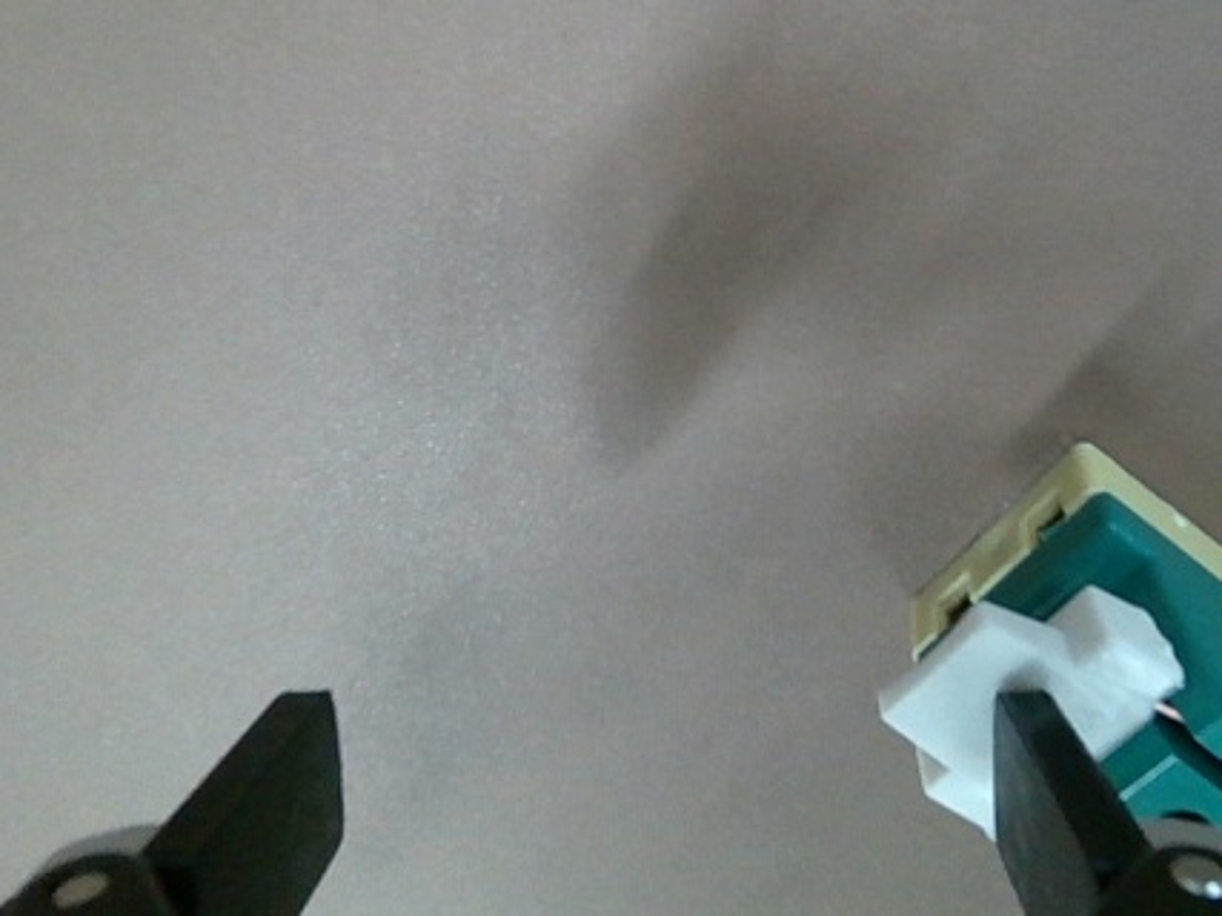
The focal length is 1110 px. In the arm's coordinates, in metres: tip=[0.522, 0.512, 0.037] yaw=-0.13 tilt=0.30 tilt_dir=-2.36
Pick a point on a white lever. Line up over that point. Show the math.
White lever: at (1020, 676)
Spot straight below the gripper: (715, 563)
Gap right in the picture: about 0.051 m
Gap up in the picture: about 0.014 m, ignoring height (the point only appears below the landing spot because of the viewpoint)
Picture right, in the arm's axes = (cos(yaw), sin(yaw)) = (cos(-0.13), sin(-0.13)) = (0.992, -0.130)
Picture up, in the arm's axes = (-sin(yaw), cos(yaw)) = (0.130, 0.992)
Move = gap right * picture right + gap up * picture up = 0.051 * (0.992, -0.130) + 0.014 * (0.130, 0.992) = (0.052, 0.007) m
Goal = tip + move = (0.522, 0.512) + (0.052, 0.007) = (0.574, 0.519) m
Length of the move = sqrt(0.052^2 + 0.007^2) = 0.052 m
Already lined up (within 0.02 m)? 0.052 >= 0.02, so no
